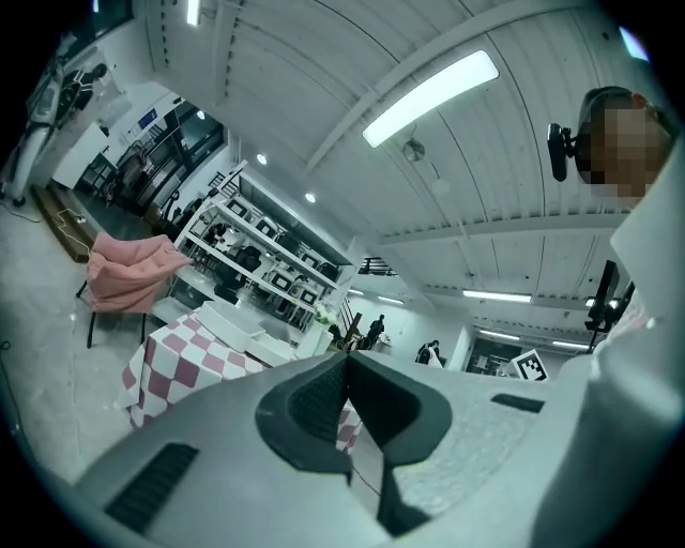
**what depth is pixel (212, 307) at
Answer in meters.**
0.602 meters from the camera.

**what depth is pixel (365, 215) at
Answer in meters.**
2.975 meters from the camera.

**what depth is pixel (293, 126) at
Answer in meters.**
1.761 meters from the camera.

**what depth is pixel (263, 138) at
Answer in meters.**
1.975 meters from the camera.

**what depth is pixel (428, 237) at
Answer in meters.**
2.413 meters from the camera.

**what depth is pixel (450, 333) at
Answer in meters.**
4.145 meters from the camera.

